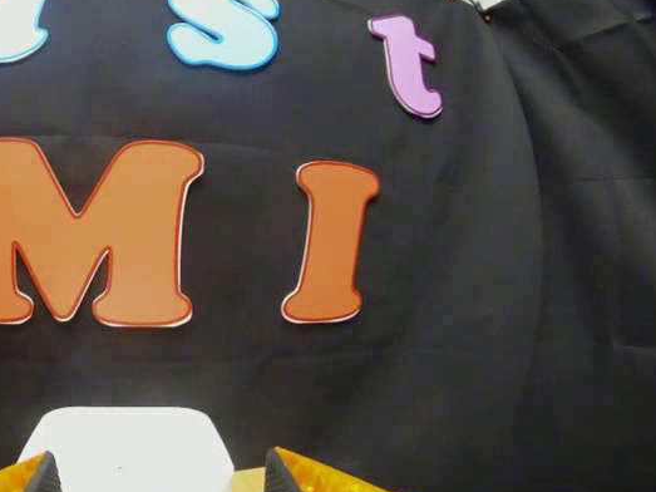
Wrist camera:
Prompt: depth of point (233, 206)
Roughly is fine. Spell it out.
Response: twenty-three inches

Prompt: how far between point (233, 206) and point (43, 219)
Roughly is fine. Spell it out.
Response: eleven inches

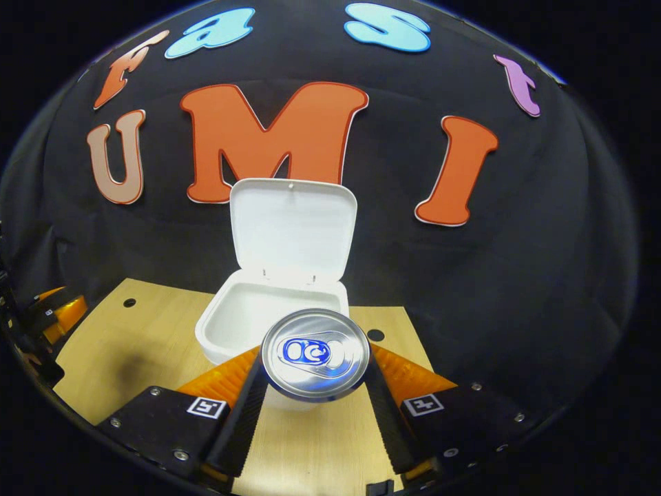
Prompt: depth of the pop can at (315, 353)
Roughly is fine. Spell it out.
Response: four inches

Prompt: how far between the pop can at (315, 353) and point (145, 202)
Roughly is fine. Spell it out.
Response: twenty-one inches

